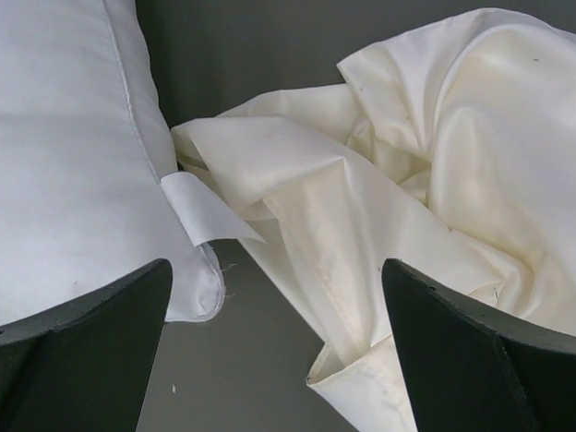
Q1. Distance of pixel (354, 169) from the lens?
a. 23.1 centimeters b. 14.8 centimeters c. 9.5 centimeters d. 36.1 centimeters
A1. a. 23.1 centimeters

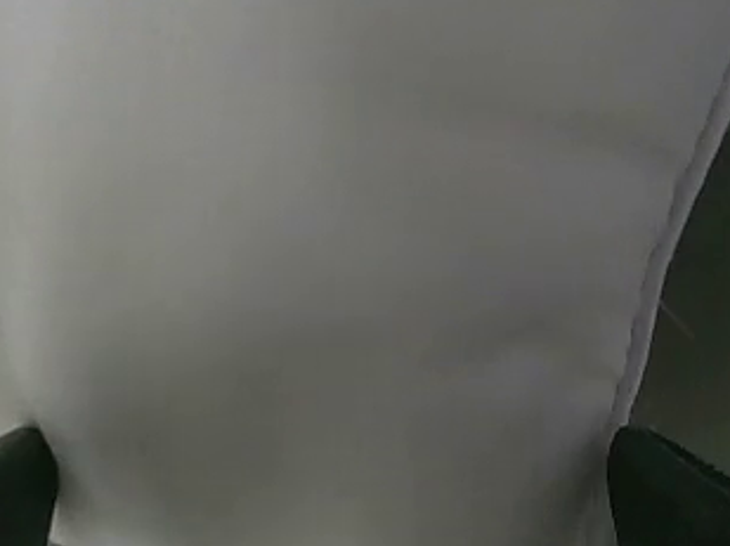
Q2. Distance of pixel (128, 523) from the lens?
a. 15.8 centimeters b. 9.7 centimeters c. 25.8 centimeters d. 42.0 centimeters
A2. a. 15.8 centimeters

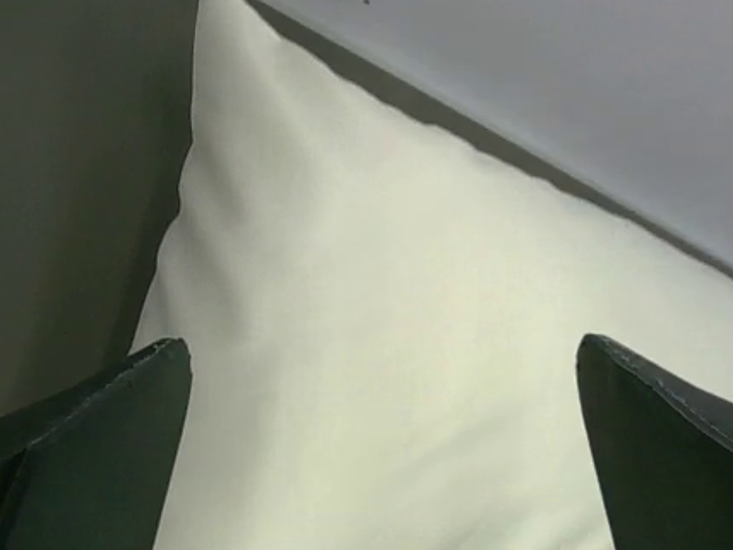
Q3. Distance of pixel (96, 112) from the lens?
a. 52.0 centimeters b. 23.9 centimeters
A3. a. 52.0 centimeters

